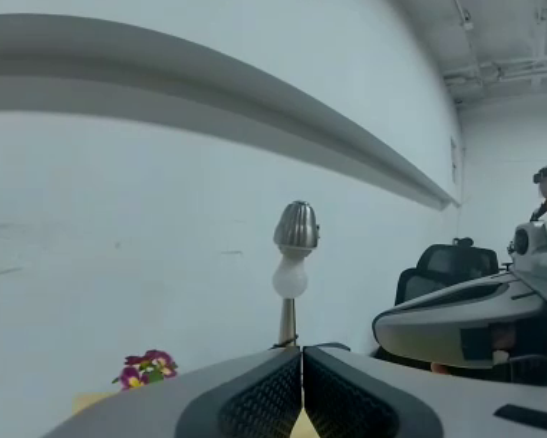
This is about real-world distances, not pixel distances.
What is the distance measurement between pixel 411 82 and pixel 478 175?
2239 millimetres

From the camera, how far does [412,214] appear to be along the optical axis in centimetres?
156.2

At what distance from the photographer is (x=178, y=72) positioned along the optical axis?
0.53m

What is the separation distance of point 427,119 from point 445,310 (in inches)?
77.76

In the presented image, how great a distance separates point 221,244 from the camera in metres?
0.65

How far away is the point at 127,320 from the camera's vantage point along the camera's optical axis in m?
0.48

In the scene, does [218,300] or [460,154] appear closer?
[218,300]

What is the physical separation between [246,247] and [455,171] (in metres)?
2.89

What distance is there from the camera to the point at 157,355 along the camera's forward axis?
28.1 centimetres

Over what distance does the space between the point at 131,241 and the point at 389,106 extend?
1276 millimetres

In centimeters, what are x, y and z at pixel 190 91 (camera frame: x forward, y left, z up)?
(58.2, 24.8, 37.4)

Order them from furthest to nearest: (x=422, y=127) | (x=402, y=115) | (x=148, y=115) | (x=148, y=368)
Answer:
1. (x=422, y=127)
2. (x=402, y=115)
3. (x=148, y=115)
4. (x=148, y=368)

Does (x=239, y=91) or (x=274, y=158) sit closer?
(x=239, y=91)

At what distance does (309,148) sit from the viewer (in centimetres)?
86.0

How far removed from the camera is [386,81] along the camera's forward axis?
1004mm

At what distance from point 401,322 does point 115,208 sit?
1.976ft

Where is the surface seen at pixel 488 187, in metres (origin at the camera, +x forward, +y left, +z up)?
(2.184, -2.991, 0.528)

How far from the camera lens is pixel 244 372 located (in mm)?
74

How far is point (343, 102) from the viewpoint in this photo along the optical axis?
749 millimetres

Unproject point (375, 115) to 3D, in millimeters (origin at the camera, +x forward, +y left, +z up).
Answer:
(894, -459, 491)

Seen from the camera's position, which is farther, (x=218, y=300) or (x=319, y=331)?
(x=319, y=331)

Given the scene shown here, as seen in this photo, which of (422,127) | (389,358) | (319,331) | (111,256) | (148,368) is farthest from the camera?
(422,127)

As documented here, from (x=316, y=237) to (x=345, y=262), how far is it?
80.0cm
